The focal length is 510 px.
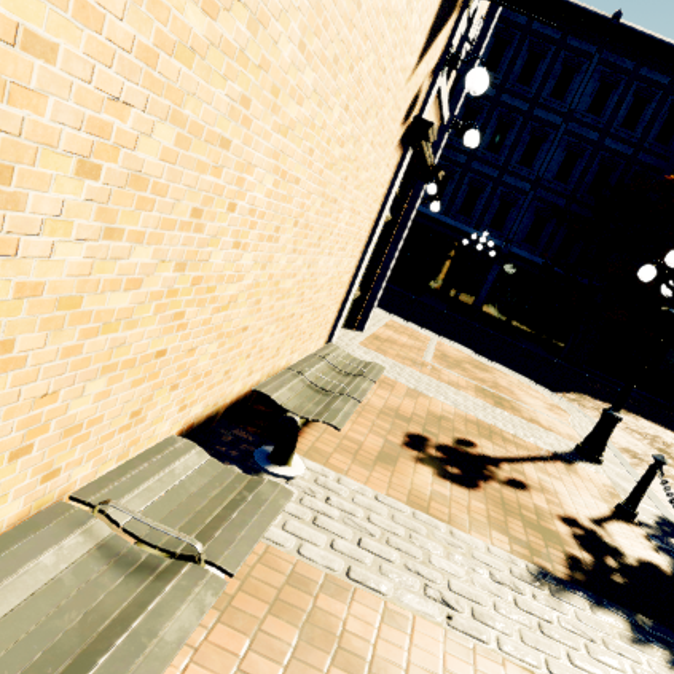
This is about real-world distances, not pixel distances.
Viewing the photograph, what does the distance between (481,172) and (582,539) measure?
21.9 metres

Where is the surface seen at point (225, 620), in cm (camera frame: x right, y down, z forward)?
(-54, 140, 243)

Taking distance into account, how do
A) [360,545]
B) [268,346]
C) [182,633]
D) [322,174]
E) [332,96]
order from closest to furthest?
[182,633] → [360,545] → [332,96] → [322,174] → [268,346]

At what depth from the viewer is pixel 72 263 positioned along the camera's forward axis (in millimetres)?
2017

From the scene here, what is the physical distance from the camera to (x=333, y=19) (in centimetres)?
328

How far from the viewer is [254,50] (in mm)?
2596

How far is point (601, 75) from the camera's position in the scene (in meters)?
22.5

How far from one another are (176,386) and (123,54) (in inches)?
75.4

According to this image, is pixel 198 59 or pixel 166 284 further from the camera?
pixel 166 284

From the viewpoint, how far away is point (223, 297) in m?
3.42

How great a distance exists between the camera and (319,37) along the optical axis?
3.20 meters

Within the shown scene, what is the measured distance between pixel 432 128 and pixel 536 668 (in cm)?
592

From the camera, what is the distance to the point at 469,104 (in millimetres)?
23969

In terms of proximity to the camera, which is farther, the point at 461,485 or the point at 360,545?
the point at 461,485

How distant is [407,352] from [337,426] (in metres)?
6.76

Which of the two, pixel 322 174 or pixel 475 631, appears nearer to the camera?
pixel 475 631

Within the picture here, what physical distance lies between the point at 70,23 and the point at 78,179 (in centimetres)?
46

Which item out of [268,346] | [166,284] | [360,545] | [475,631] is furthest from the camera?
[268,346]

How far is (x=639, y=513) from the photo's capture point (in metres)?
6.22

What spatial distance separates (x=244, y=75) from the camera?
103 inches

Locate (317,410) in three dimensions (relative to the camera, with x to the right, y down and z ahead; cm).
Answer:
(-14, 59, 396)

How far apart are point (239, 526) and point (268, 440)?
7.08 ft

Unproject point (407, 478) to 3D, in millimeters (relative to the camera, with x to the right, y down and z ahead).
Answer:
(675, 1363, 4691)
